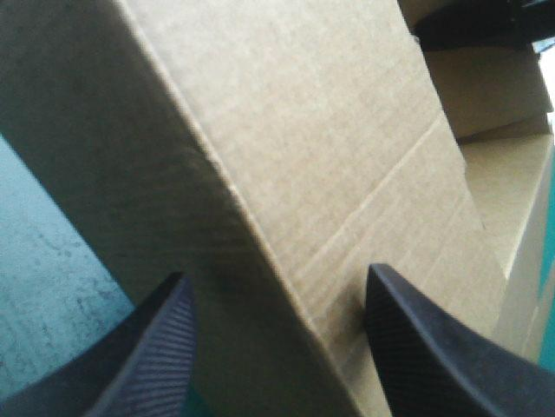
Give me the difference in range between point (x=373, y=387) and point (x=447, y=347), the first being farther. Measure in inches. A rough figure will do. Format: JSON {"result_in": 2}
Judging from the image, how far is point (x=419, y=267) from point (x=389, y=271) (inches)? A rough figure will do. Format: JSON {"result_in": 2}
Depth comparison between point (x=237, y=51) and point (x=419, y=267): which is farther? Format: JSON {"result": "point (x=419, y=267)"}
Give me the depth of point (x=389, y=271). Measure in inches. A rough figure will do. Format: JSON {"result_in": 4}
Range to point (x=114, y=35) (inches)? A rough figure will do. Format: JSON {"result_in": 4}
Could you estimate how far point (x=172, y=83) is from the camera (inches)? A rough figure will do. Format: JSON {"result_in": 4}
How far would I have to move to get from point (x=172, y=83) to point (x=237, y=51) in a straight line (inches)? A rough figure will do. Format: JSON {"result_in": 1}
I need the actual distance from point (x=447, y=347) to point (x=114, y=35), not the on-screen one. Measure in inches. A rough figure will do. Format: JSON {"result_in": 4}
